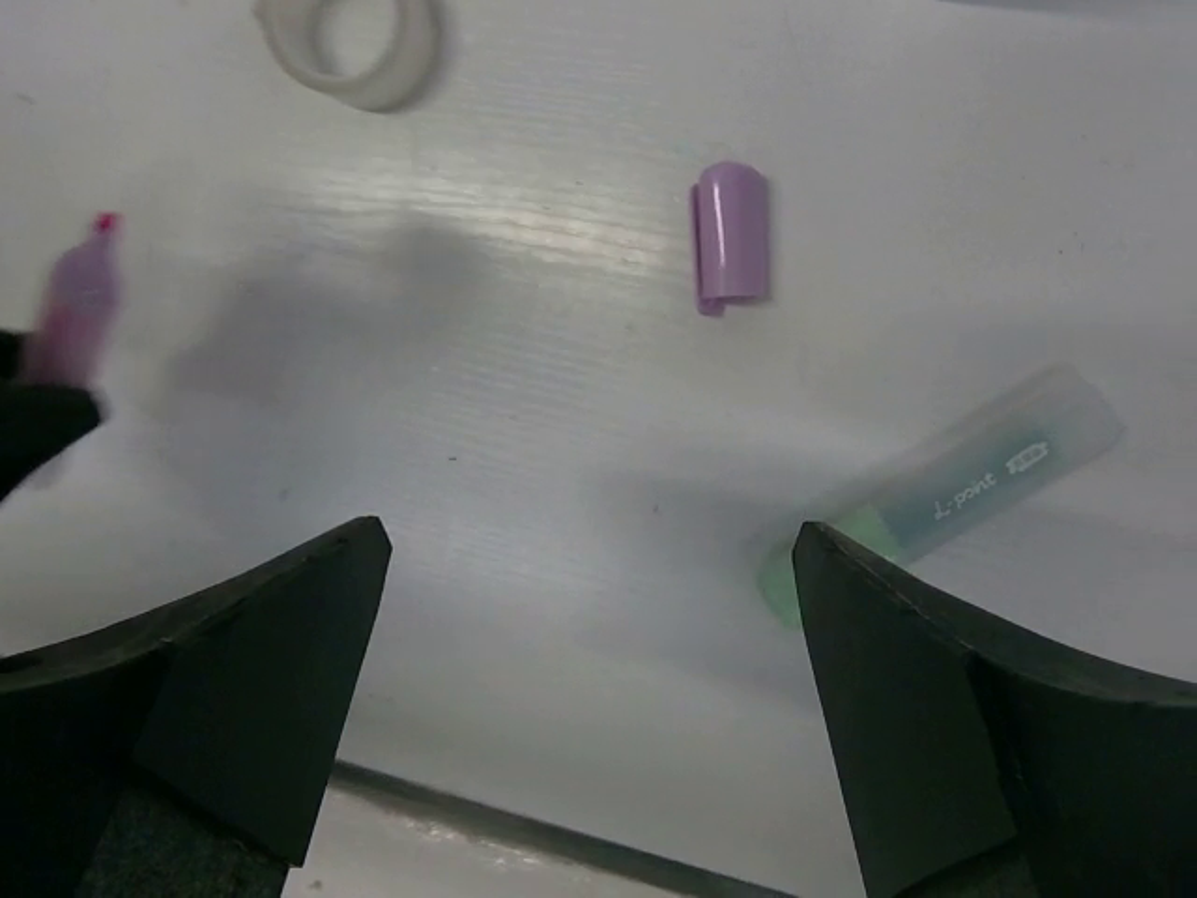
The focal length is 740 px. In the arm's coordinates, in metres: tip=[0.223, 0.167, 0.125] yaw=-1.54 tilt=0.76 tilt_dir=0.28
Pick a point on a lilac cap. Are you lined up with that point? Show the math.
Lilac cap: at (730, 197)
Where the gripper would land, going straight down: (671, 456)
Gap right in the picture ≈ 0.020 m
Gap up in the picture ≈ 0.081 m
Picture right, in the arm's axes = (cos(yaw), sin(yaw)) = (cos(-1.54), sin(-1.54)) = (0.031, -1.000)
Picture up, in the arm's axes = (-sin(yaw), cos(yaw)) = (1.000, 0.031)
Move = gap right * picture right + gap up * picture up = 0.020 * (0.031, -1.000) + 0.081 * (1.000, 0.031) = (0.082, -0.017) m
New position = tip + move = (0.223, 0.167) + (0.082, -0.017) = (0.305, 0.150) m
Distance to move = sqrt(0.082^2 + (-0.017)^2) = 0.084 m
Lined up (within 0.02 m)? 0.084 >= 0.02, so no
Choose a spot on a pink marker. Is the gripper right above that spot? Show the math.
Pink marker: at (81, 304)
Where the gripper would land, going straight down: (671, 456)
Gap right in the picture ≈ -0.179 m
Gap up in the picture ≈ 0.051 m
Picture right, in the arm's axes = (cos(yaw), sin(yaw)) = (cos(-1.54), sin(-1.54)) = (0.031, -1.000)
Picture up, in the arm's axes = (-sin(yaw), cos(yaw)) = (1.000, 0.031)
Move = gap right * picture right + gap up * picture up = -0.179 * (0.031, -1.000) + 0.051 * (1.000, 0.031) = (0.045, 0.181) m
New position = tip + move = (0.223, 0.167) + (0.045, 0.181) = (0.268, 0.348) m
Distance to move = sqrt(0.045^2 + 0.181^2) = 0.187 m
Lined up (within 0.02 m)? 0.187 >= 0.02, so no
